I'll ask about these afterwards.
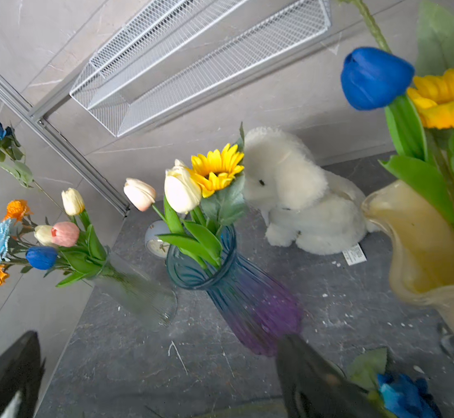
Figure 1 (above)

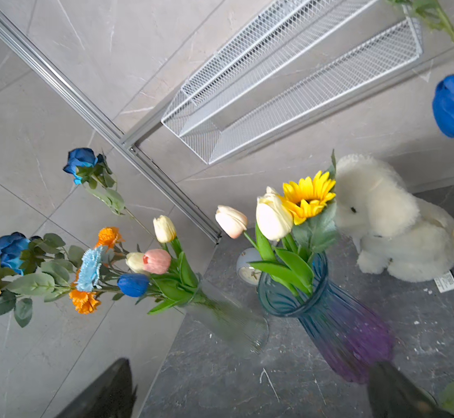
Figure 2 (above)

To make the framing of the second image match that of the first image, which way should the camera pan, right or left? Right
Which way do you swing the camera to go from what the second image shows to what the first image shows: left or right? Right
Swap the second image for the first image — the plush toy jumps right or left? Left
